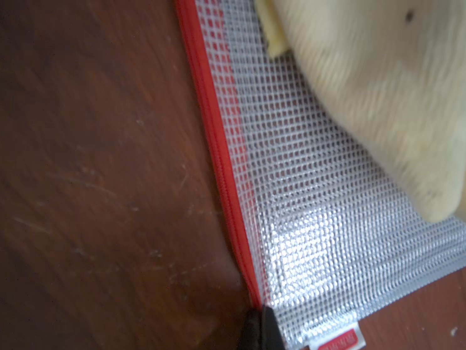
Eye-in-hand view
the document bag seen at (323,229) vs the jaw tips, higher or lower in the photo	higher
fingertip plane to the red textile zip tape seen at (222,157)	0.016 meters
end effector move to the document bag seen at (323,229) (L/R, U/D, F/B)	0.028 meters to the right, 0.028 meters up and 0.019 meters forward
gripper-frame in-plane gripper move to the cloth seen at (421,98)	0.048 meters to the right and 0.083 meters up
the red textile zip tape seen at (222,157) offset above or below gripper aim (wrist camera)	0.062 meters up
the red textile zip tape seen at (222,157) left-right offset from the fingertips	0.016 meters to the left
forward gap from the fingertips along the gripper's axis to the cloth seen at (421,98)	0.006 meters
